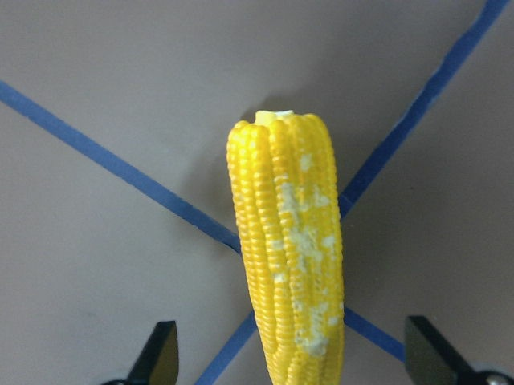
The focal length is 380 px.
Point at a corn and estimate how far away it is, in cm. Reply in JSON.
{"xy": [279, 156], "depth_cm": 16.7}
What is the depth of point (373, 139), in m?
0.215
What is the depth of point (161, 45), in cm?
20.1
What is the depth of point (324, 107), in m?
0.211
